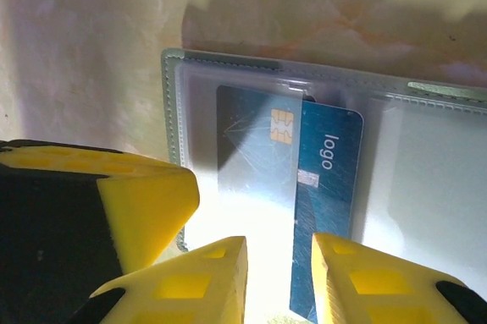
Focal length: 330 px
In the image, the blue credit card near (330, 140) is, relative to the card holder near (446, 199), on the left.
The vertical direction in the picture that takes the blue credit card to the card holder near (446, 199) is down.
